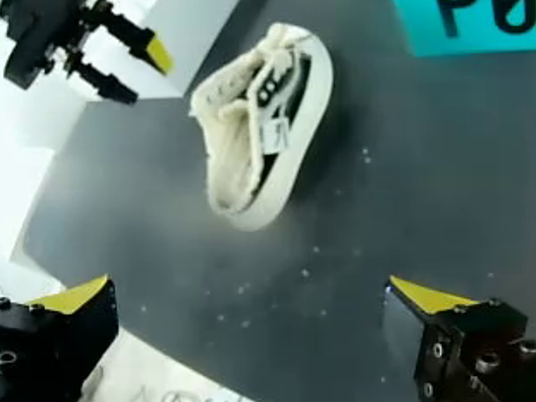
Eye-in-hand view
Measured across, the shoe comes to 13.9 centimeters.
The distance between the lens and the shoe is 35.9 centimeters.
